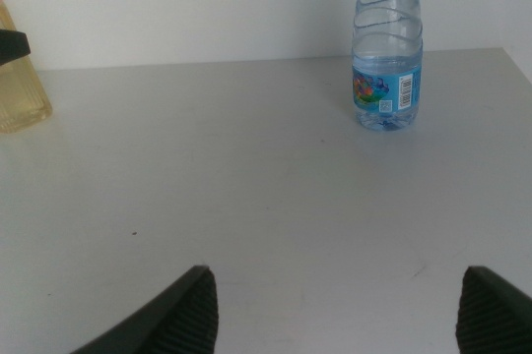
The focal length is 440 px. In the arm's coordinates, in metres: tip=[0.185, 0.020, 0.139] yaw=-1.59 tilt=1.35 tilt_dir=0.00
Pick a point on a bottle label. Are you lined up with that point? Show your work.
Bottle label: pixel (386, 93)
Spot straight below the gripper: below the image
Gap right in the image ≈ 0.056 m
Gap up in the image ≈ 0.321 m
Image right, in the arm's axes = (cos(yaw), sin(yaw)) = (cos(-1.59), sin(-1.59)) = (-0.019, -1.000)
Image up, in the arm's axes = (-sin(yaw), cos(yaw)) = (1.000, -0.019)
Move = gap right * image right + gap up * image up = 0.056 * (-0.019, -1.000) + 0.321 * (1.000, -0.019) = (0.320, -0.062) m
Goal = tip + move = (0.185, 0.020) + (0.320, -0.062) = (0.505, -0.042) m
Length of the move = sqrt(0.320^2 + (-0.062)^2) = 0.326 m
Lined up (within 0.02 m)? 0.326 >= 0.02, so no
